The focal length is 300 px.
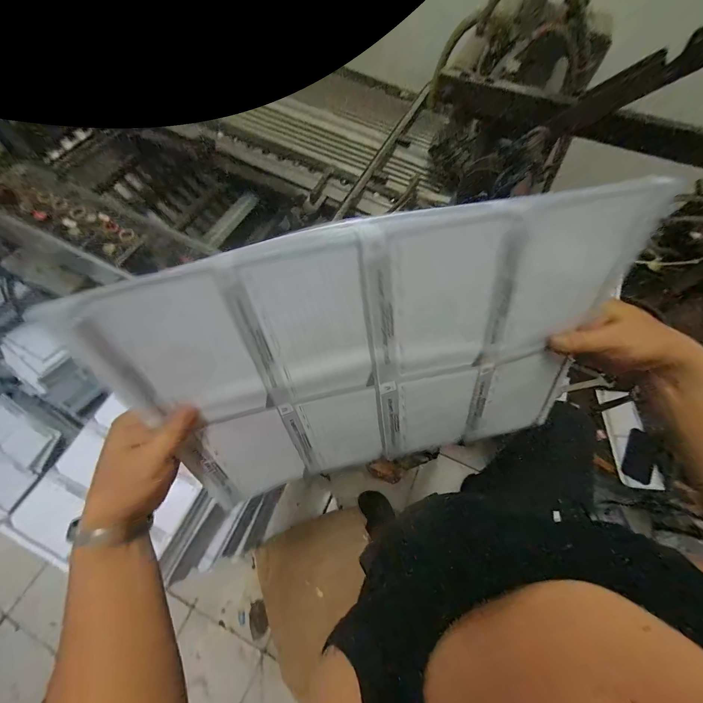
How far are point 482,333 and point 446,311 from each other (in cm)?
4.7

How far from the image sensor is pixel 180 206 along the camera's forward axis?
100.5 cm

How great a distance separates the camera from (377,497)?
1232mm

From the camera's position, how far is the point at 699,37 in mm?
462

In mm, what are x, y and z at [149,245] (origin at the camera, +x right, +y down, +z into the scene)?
(-422, -221, 619)

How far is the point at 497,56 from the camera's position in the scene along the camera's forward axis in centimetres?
69.8

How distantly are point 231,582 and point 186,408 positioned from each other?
1154mm

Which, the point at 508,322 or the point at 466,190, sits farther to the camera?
the point at 466,190

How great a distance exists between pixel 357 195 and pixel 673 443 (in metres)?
0.698

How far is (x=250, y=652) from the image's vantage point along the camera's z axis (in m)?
1.003

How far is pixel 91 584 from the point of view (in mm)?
245

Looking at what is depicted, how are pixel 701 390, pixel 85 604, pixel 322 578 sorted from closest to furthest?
pixel 85 604 < pixel 701 390 < pixel 322 578

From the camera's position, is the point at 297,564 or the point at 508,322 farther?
the point at 297,564

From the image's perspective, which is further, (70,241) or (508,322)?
(70,241)

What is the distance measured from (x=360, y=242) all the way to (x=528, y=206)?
4.83 inches

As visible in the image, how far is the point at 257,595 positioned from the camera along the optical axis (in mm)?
1083

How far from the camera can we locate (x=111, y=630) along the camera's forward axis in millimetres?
242

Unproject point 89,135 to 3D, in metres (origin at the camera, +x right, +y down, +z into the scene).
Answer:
(-0.705, -0.582, 0.798)

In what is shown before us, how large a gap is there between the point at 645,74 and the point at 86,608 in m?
1.023

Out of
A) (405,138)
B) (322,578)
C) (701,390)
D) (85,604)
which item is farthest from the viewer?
(322,578)

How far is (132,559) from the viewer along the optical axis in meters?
0.266

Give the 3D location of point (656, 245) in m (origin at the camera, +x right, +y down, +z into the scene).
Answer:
(0.639, -0.222, 0.621)

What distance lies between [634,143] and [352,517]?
1.363 metres
